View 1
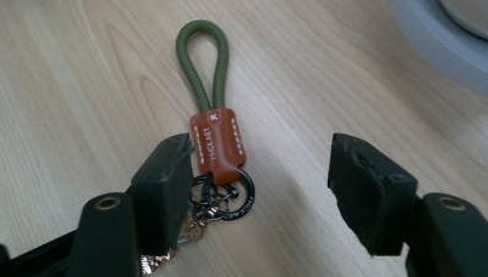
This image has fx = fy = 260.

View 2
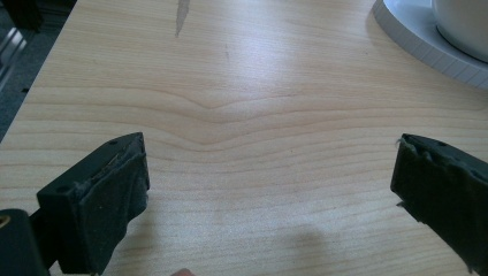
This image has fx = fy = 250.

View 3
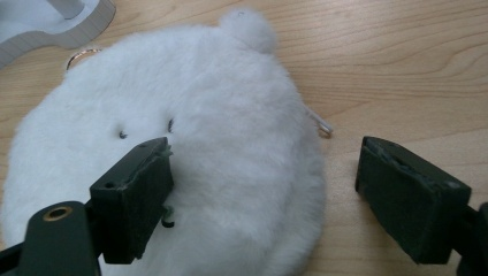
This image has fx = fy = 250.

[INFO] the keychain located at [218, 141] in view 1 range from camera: 137 millimeters
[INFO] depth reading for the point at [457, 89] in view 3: 109 millimeters
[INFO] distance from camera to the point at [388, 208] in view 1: 70 millimeters
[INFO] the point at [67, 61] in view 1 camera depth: 167 millimeters
